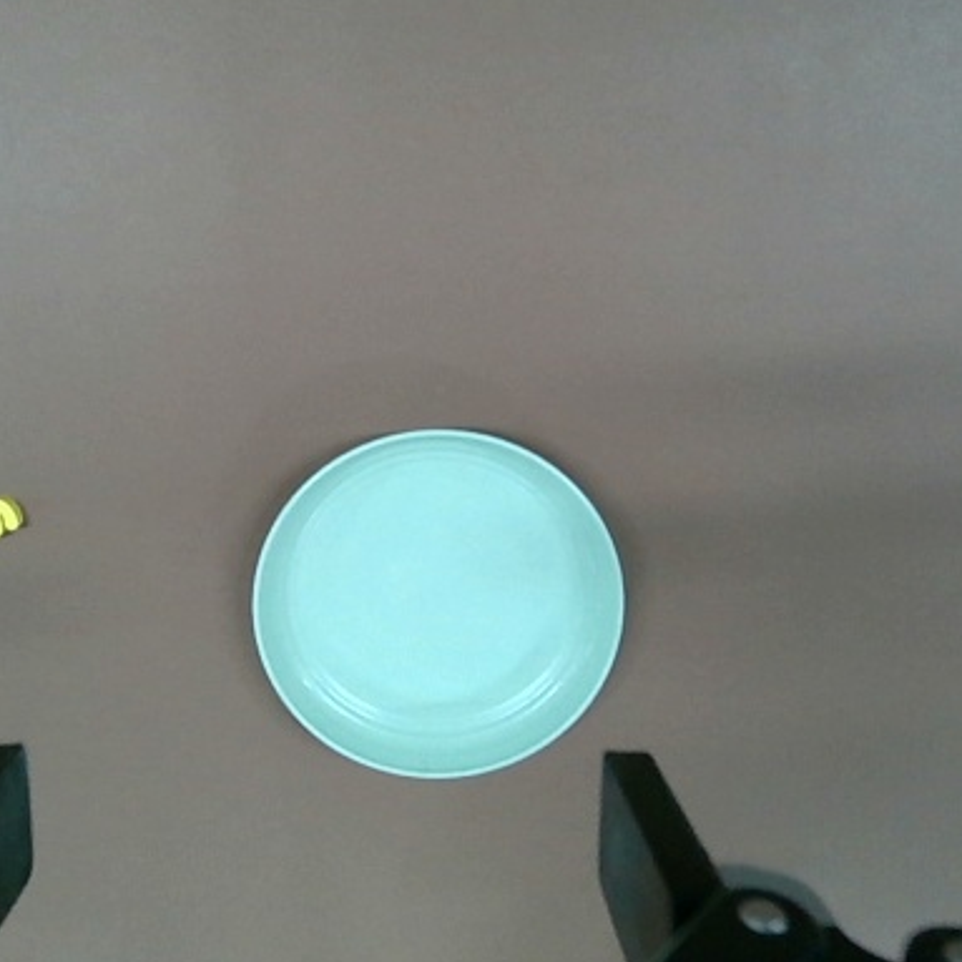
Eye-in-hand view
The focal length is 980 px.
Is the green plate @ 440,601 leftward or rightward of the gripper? right
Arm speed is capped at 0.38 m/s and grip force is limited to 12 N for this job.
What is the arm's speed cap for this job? 0.38 m/s
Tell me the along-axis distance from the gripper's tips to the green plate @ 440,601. 36.8 centimeters
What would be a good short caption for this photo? Empty mint plate below a robot gripper
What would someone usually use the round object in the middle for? It is normally used for serving or holding food.
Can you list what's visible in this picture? There is a pale turquoise plate, part of a small yellow object at the left edge, and dark gripper fingers on a plain brownish-grey surface.
